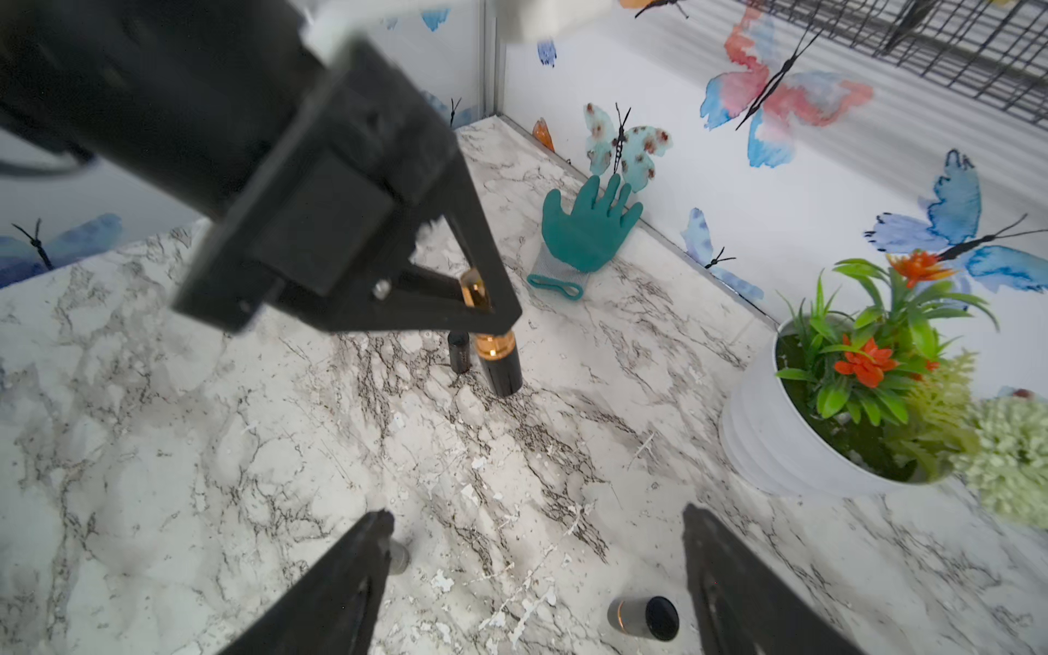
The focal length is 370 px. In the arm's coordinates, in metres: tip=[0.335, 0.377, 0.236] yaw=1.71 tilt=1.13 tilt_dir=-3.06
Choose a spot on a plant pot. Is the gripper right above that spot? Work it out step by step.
Plant pot: pixel (776, 451)
Going straight down, the gripper lands at: (491, 596)
Gap right in the image ~ 0.202 m
Gap up in the image ~ 0.082 m
Image right, in the arm's axes = (cos(yaw), sin(yaw)) = (cos(1.71), sin(1.71)) = (-0.139, 0.990)
Image up, in the arm's axes = (-sin(yaw), cos(yaw)) = (-0.990, -0.139)
Move = gap right * image right + gap up * image up = 0.202 * (-0.139, 0.990) + 0.082 * (-0.990, -0.139) = (-0.109, 0.189) m
Goal = tip + move = (0.335, 0.377) + (-0.109, 0.189) = (0.226, 0.566) m
Length of the move = sqrt((-0.109)**2 + 0.189**2) = 0.218 m
Lined up (within 0.02 m)? 0.218 >= 0.02, so no
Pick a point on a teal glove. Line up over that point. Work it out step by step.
Teal glove: pixel (584, 237)
Going straight down, the gripper lands at: (491, 596)
Gap right in the image ~ 0.092 m
Gap up in the image ~ 0.349 m
Image right, in the arm's axes = (cos(yaw), sin(yaw)) = (cos(1.71), sin(1.71)) = (-0.139, 0.990)
Image up, in the arm's axes = (-sin(yaw), cos(yaw)) = (-0.990, -0.139)
Move = gap right * image right + gap up * image up = 0.092 * (-0.139, 0.990) + 0.349 * (-0.990, -0.139) = (-0.358, 0.043) m
Goal = tip + move = (0.335, 0.377) + (-0.358, 0.043) = (-0.023, 0.420) m
Length of the move = sqrt((-0.358)**2 + 0.043**2) = 0.361 m
Lined up already (within 0.02 m)? 0.361 >= 0.02, so no
